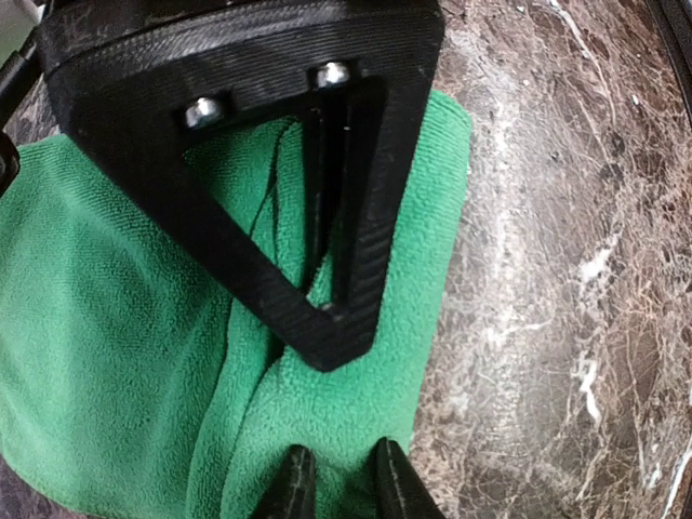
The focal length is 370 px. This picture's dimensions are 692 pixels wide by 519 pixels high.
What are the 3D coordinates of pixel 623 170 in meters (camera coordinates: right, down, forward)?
(0.123, -0.039, 0.123)

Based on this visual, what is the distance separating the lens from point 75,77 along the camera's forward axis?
3.5cm

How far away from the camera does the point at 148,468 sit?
108 millimetres

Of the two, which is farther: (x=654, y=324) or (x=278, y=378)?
(x=654, y=324)

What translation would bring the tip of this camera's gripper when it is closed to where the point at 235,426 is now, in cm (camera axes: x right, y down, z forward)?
(-3.1, -0.7, 0.4)

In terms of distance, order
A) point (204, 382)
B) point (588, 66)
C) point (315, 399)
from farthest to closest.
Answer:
point (588, 66)
point (204, 382)
point (315, 399)

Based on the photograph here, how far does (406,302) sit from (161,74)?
0.08 meters

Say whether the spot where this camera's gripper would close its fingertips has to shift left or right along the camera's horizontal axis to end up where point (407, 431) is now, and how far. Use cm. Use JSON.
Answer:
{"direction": "right", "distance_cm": 1.7}

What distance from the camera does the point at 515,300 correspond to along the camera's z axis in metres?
0.12

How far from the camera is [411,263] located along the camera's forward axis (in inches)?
3.71

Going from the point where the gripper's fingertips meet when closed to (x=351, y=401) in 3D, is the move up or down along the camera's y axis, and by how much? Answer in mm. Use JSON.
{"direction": "up", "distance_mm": 19}

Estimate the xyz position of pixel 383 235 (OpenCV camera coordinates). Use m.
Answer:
(0.009, -0.005, 0.075)

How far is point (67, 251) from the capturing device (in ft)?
0.40

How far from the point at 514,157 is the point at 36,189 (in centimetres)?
20.3

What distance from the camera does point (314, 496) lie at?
65 mm

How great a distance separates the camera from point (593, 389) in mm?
115

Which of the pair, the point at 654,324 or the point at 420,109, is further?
the point at 654,324

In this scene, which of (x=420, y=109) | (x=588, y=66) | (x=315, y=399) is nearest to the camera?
(x=420, y=109)

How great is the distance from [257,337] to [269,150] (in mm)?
58

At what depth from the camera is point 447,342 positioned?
4.78 inches

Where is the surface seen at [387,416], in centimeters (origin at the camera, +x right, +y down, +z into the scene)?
(1.3, 4.0, 8.9)

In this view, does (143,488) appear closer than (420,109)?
No

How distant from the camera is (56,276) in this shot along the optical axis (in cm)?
12.0

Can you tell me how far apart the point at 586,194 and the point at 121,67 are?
15.4cm

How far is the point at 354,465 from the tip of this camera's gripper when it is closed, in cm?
0.9

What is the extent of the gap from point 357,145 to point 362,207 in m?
0.01
